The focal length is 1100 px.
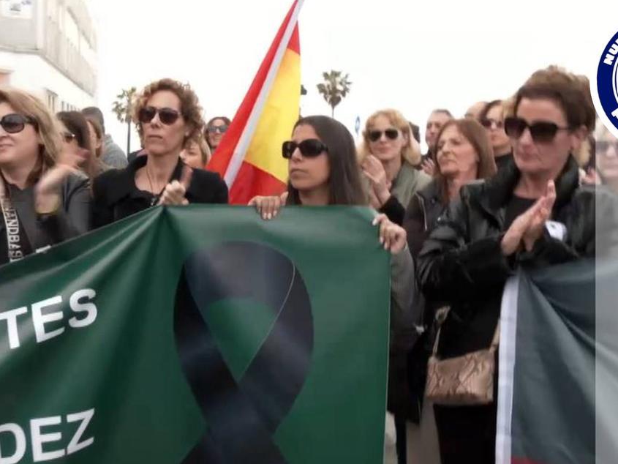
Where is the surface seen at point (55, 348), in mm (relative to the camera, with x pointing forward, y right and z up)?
(3596, -824, -377)

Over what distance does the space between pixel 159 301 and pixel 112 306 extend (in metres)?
0.16

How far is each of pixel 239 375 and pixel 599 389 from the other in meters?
1.18

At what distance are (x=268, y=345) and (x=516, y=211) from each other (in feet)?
3.12

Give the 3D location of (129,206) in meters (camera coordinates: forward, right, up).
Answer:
(4.42, -0.72, 0.10)

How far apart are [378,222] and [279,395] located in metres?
0.71

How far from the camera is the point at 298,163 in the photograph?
434cm

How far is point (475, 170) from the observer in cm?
539

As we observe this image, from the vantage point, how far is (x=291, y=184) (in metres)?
4.42

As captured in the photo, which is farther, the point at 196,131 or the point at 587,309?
the point at 196,131

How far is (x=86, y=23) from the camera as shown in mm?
46469

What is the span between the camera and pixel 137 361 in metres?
3.67

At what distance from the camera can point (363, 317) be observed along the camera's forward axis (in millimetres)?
3818

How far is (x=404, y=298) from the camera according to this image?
393 cm

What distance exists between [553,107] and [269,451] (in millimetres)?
1477

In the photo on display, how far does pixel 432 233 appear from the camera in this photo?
12.7ft

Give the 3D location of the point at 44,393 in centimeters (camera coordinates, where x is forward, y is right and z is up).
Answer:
(356, -85, -52)

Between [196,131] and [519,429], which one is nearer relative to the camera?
[519,429]

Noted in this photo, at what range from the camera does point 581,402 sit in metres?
3.51

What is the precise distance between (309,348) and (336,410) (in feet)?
0.75
